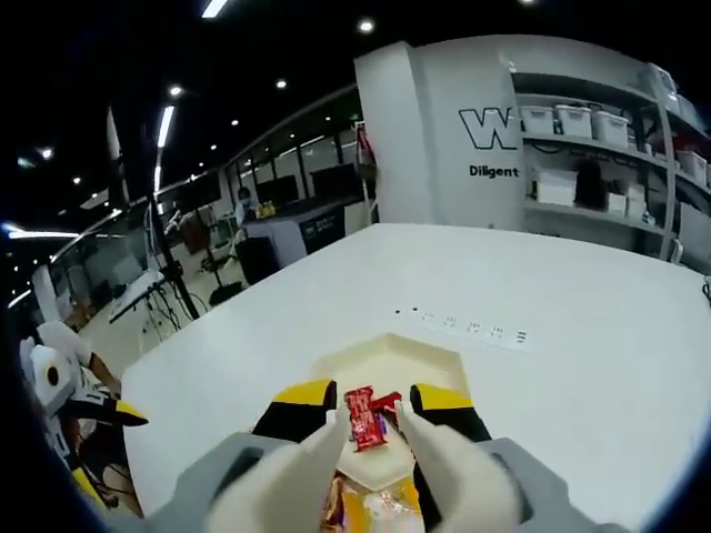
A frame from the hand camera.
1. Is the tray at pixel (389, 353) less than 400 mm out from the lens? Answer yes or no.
Yes.
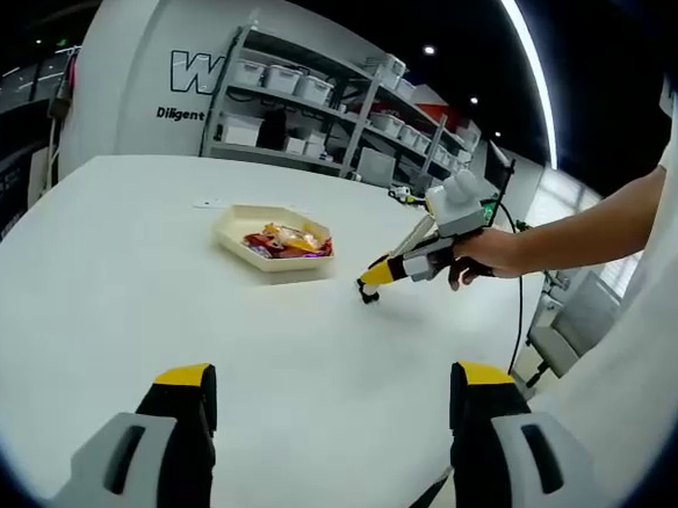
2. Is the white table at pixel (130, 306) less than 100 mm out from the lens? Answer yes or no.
No.
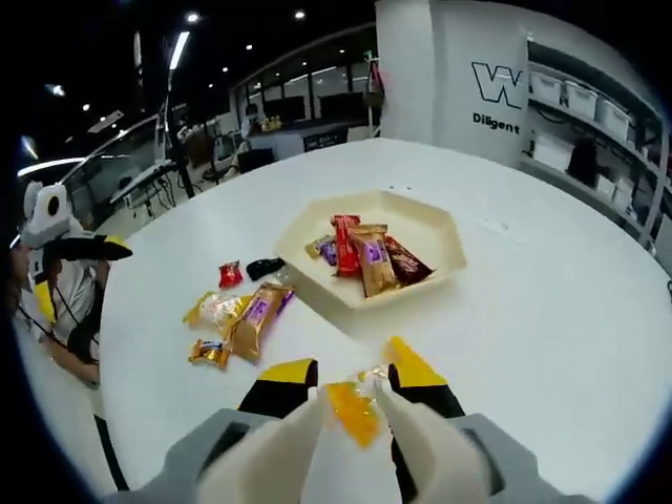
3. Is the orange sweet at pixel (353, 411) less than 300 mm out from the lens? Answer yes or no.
Yes.
